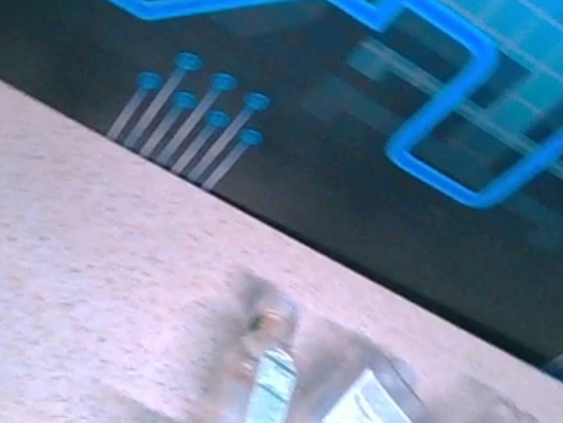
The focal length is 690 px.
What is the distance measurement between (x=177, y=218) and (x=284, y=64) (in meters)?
0.181

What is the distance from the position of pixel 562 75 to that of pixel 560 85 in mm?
11

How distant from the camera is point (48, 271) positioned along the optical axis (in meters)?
0.547

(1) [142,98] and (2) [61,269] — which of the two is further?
(1) [142,98]

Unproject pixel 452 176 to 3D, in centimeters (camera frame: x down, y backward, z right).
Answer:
(-3.6, -68.2, 16.5)

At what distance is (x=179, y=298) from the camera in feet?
2.008

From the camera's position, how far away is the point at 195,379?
577 mm

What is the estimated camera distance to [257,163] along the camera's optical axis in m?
0.683

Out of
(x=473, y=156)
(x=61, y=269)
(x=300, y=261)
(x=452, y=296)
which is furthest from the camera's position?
(x=452, y=296)

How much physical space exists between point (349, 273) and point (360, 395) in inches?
7.37

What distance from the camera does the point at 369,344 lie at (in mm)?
723

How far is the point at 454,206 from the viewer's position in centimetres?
71.1

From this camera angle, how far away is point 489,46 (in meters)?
0.579

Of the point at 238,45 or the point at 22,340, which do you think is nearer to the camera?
the point at 22,340

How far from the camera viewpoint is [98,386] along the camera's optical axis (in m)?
0.521

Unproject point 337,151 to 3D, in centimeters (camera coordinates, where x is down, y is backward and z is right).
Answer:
(-5.9, -66.7, 5.3)

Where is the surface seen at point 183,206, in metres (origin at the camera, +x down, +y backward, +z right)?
(-0.006, -0.676, -0.097)

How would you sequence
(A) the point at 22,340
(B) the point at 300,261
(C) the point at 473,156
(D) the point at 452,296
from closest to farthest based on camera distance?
(A) the point at 22,340 < (C) the point at 473,156 < (B) the point at 300,261 < (D) the point at 452,296

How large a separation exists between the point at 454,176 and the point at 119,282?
33.3 centimetres

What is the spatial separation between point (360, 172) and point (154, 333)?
0.828 ft

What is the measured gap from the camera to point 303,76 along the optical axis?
0.608m
